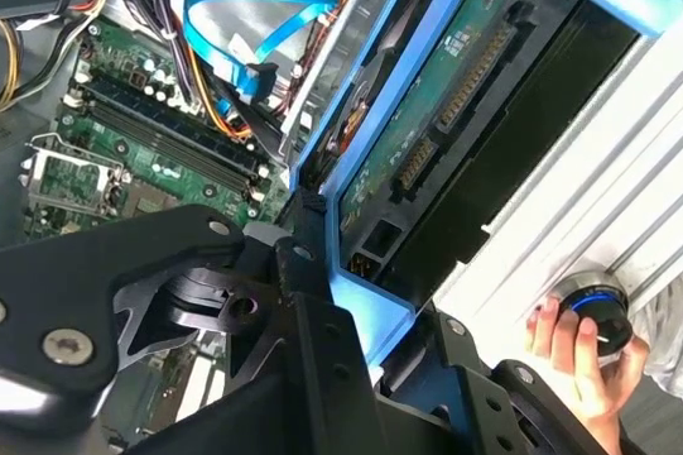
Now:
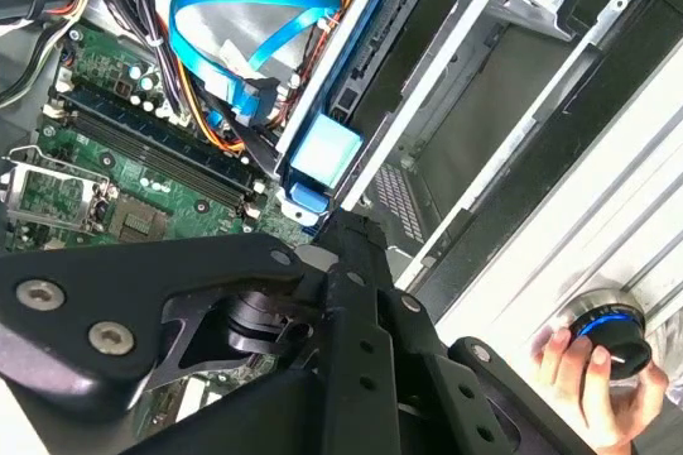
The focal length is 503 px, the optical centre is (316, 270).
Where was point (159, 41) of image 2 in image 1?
[173, 34]
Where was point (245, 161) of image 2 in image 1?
[251, 147]
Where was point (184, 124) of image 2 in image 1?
[195, 112]
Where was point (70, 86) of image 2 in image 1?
[88, 77]
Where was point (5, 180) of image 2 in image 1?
[27, 165]
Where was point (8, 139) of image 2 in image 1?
[29, 128]
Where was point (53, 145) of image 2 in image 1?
[71, 134]
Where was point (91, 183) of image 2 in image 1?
[106, 169]
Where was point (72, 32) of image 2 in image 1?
[91, 27]
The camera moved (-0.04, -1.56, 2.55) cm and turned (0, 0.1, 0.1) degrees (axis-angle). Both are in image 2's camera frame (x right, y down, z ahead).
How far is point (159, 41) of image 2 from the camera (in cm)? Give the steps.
Match in image 1: (173, 34)
Lens distortion: small
Corrected for the turn = (173, 34) rotated by (0, -0.1, -0.1) degrees = (172, 34)
Parallax in x = 172 - 159 = 13 px
Pixels from centre = 172 - 316 = -144 px
Depth = (focal length · move right - pixels from centre · move ahead) / parallax = (503 · (-0.04) - (-144) · 2.55) / 13 = (-20.12 - (-367.2)) / 13 = 347.08 / 13 = 26.7 cm
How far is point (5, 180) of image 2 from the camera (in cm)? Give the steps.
Match in image 1: (27, 165)
Lens distortion: small
Corrected for the turn = (27, 165) rotated by (0, -0.1, -0.1) degrees = (26, 165)
Parallax in x = 26 - 5 = 21 px
Pixels from centre = 26 - 316 = -290 px
Depth = (focal length · move right - pixels from centre · move ahead) / parallax = (503 · (-0.04) - (-290) · 2.55) / 21 = (-20.12 - (-739.5)) / 21 = 719.38 / 21 = 34.3 cm
